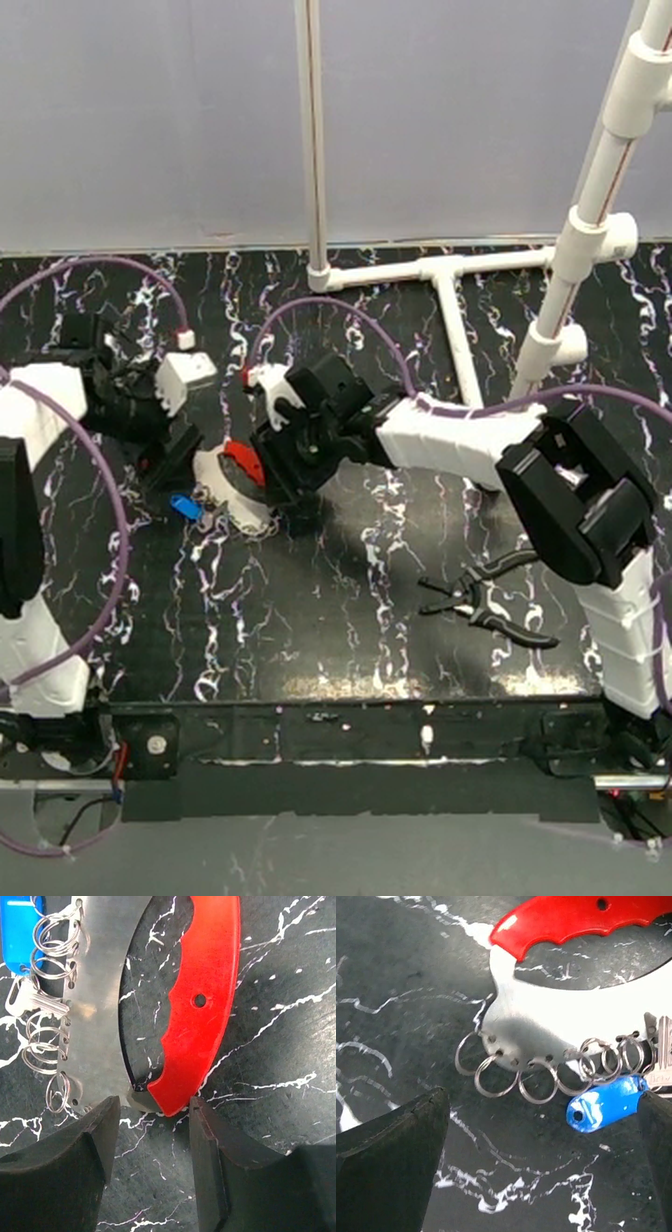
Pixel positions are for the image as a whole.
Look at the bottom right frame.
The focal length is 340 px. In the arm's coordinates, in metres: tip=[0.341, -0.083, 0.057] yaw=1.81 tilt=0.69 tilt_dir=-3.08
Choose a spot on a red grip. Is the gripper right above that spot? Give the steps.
Red grip: pixel (597, 906)
Spot straight below the gripper: (533, 1074)
Error right in the image ≈ 0.033 m
Error up in the image ≈ 0.088 m
Image right, in the arm's axes = (cos(yaw), sin(yaw)) = (cos(1.81), sin(1.81)) = (-0.237, 0.972)
Image up, in the arm's axes = (-sin(yaw), cos(yaw)) = (-0.972, -0.237)
Move = error right × image right + error up × image up = 0.033 × (-0.237, 0.972) + 0.088 × (-0.972, -0.237) = (-0.093, 0.011) m
Target = tip + move = (0.341, -0.083) + (-0.093, 0.011) = (0.248, -0.072) m
Length of the move = √((-0.093)² + 0.011²) = 0.094 m
Lined up (within 0.02 m)? 0.094 ≥ 0.02, so no
